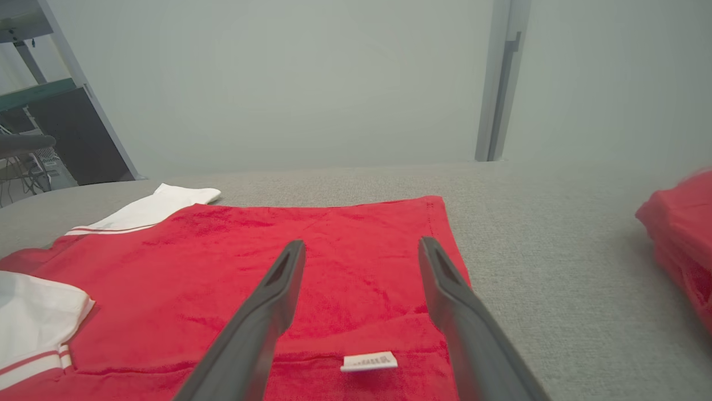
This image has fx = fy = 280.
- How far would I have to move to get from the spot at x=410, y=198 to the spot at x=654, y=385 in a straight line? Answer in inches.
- ~9.3 inches
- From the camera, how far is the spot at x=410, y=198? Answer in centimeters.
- Close to 32.6 centimeters.
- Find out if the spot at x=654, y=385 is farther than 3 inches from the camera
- Yes
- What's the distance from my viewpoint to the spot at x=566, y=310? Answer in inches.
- Roughly 7.1 inches.
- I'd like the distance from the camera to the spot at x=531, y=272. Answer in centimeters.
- The depth is 21.1 centimeters.
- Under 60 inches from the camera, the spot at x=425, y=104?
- Yes
